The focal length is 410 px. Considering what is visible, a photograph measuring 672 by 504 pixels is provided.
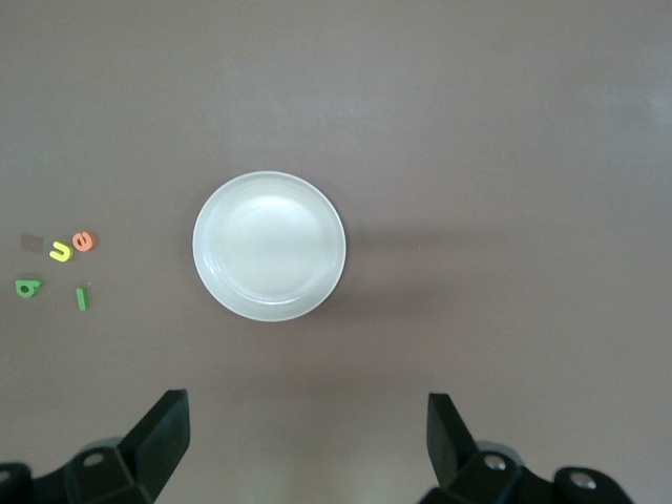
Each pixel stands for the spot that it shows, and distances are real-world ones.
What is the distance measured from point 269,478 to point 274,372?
0.18m

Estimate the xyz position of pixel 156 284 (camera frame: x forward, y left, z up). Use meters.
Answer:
(0.561, 0.252, -0.042)

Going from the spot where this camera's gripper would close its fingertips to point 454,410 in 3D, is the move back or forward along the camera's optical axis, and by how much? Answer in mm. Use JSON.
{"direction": "back", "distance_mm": 33}

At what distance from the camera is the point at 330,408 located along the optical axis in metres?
0.60

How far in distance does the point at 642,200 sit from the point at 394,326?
37.6 centimetres

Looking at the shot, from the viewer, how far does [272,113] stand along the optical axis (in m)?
0.52

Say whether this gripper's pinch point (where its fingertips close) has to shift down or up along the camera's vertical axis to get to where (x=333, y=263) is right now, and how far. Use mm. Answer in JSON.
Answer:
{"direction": "up", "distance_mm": 47}

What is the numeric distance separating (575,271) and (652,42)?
11.81 inches

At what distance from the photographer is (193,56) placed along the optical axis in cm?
50.1

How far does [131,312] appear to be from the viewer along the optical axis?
569 mm

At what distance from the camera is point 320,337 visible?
0.58m

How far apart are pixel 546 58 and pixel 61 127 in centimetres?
62.3

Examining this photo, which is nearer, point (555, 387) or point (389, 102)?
point (389, 102)

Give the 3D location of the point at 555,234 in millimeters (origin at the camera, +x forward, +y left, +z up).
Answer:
(552, -297, 26)

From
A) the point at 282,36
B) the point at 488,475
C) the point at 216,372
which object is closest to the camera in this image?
the point at 488,475

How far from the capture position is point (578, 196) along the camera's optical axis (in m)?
0.54

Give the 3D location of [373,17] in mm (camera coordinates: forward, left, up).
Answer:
(494, -42, 290)

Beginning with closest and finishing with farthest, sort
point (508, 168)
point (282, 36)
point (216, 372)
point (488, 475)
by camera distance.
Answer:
point (488, 475), point (282, 36), point (508, 168), point (216, 372)

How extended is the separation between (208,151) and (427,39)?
0.31m

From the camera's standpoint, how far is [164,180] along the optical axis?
532 millimetres

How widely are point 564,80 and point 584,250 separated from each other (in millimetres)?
227

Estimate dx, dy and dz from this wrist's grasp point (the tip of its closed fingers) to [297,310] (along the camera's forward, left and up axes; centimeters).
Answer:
(38.4, 4.4, -1.6)

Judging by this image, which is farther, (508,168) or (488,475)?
(508,168)

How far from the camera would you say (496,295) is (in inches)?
22.38

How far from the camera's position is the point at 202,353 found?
582 millimetres

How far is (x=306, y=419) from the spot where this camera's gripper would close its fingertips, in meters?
0.48
